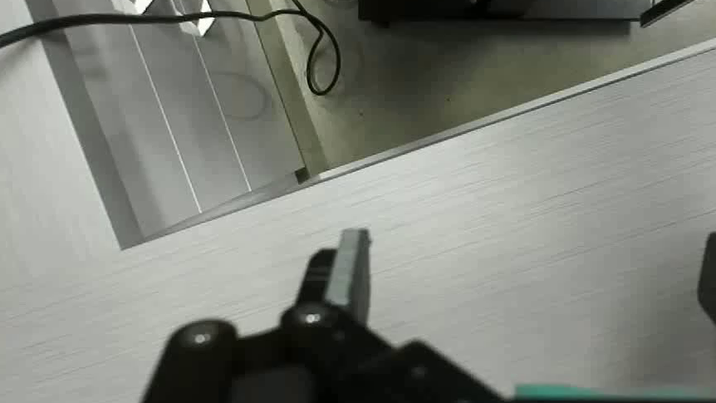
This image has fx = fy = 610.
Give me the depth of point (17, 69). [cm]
51.8 centimetres
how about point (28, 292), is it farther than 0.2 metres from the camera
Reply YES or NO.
YES
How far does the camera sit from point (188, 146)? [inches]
30.9 inches
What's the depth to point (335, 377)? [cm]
10.1 centimetres
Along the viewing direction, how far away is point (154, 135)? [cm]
69.5 centimetres
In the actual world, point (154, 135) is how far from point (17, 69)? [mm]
187 millimetres
